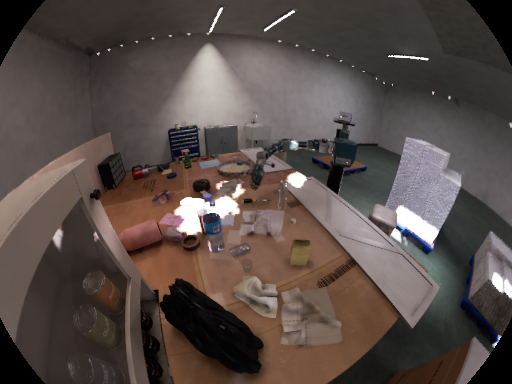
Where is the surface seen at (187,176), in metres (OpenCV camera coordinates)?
(-0.694, -0.157, 1.642)

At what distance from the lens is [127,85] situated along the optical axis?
104.24 inches

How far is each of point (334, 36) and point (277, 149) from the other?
4.020 meters

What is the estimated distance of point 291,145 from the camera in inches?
54.67

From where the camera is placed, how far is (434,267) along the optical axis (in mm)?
1187

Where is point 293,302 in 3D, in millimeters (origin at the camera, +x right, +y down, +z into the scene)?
(149, 440, 575)

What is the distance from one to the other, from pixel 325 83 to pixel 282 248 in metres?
5.822

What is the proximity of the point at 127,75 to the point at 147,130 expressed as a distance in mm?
1532

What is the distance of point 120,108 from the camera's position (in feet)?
9.269

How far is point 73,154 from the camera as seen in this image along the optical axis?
0.826m

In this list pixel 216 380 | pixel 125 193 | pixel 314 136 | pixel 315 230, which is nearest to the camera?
pixel 216 380

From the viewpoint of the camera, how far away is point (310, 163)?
13.748 ft

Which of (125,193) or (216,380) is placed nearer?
(216,380)

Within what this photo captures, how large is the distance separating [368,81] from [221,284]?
27.782ft

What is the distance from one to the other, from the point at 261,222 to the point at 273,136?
13.946 ft

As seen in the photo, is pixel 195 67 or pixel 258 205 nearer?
pixel 258 205

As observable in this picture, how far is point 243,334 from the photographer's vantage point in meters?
0.378

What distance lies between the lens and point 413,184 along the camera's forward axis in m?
1.594

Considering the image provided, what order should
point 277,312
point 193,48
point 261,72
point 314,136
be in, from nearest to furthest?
1. point 277,312
2. point 193,48
3. point 261,72
4. point 314,136

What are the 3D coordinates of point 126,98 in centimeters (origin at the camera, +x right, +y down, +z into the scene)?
(-302.8, -218.6, 278.8)

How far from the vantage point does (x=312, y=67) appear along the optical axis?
4171 mm

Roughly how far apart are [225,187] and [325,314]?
116.5 cm
